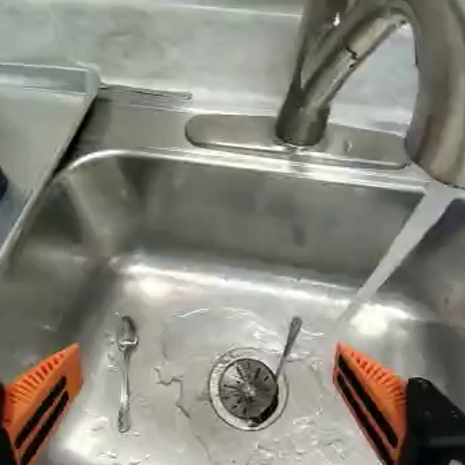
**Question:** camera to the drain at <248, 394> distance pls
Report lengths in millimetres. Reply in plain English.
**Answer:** From the viewpoint of this photo, the drain at <248, 394> is 457 mm away.

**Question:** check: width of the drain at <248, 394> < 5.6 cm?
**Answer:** No

